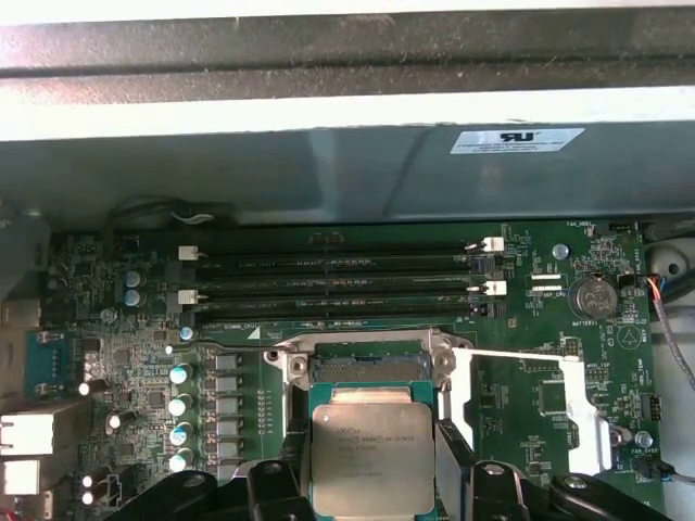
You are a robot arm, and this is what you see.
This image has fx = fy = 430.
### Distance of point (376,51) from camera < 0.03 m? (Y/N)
N

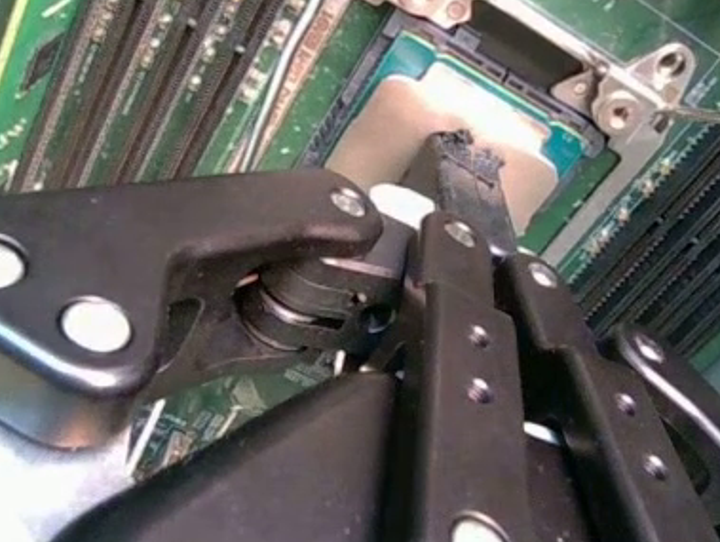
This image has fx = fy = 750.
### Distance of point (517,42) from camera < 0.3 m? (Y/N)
Y

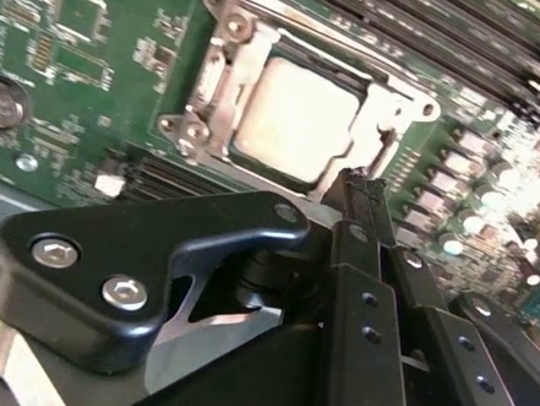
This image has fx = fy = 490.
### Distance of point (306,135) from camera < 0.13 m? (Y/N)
N

